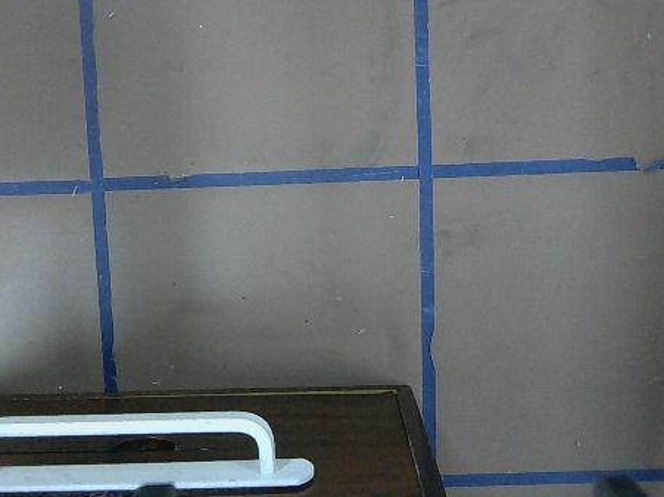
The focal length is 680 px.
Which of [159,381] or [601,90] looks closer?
[601,90]

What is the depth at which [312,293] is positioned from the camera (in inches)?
20.32

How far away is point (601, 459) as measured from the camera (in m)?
0.53

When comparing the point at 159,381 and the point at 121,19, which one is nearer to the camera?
the point at 121,19

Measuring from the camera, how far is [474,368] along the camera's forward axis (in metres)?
0.52

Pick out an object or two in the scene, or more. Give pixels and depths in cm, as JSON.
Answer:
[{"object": "handle", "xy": [117, 424], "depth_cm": 37.0}]

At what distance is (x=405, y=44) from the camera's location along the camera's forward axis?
493mm

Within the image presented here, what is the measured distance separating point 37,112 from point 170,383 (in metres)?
0.23

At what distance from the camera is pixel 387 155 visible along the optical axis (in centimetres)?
50.3

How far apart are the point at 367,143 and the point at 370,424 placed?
0.657 ft

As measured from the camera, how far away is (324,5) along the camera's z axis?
1.610 ft

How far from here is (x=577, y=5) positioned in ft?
1.60

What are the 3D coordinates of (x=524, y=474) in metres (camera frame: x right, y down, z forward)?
(0.149, 0.175, 0.531)

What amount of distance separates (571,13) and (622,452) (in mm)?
332

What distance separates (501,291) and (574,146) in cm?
11.9

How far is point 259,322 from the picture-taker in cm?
51.9

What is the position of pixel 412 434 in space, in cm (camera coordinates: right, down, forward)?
(5.0, 11.6, 42.6)
